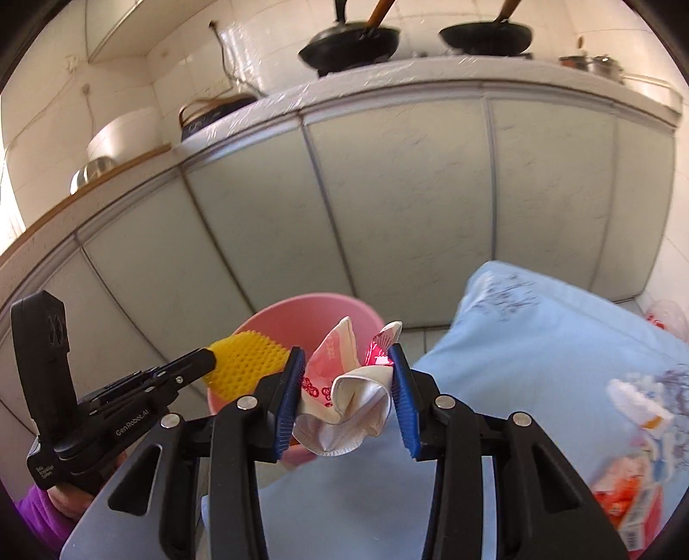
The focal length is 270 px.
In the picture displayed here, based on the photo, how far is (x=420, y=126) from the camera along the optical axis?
46.1 cm

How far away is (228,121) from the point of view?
491mm

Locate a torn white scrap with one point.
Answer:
[637,400]

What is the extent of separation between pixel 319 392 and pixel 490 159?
1.909ft

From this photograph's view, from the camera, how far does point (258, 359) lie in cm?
20.9

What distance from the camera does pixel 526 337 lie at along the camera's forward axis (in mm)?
224

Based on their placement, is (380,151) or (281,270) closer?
(380,151)

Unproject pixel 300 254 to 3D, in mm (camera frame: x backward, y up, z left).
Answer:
(-721, 82, 123)

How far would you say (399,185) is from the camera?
1.822ft

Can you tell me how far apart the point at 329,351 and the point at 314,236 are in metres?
0.577

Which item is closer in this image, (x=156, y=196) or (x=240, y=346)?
(x=240, y=346)

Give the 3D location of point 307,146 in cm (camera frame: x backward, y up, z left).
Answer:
(-52.9, 30.5, 8.4)

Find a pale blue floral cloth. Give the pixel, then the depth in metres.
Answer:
[538, 344], 0.214 metres

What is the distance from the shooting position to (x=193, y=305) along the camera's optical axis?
2.098 feet

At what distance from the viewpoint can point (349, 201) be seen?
0.601 meters

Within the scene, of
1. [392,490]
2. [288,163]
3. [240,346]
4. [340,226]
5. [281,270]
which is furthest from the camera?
[281,270]

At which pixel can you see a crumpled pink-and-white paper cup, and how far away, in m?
[344,387], 0.104 m

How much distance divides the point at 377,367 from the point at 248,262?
740mm

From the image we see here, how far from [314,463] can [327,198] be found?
548 mm

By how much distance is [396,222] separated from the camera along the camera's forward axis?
2.014ft
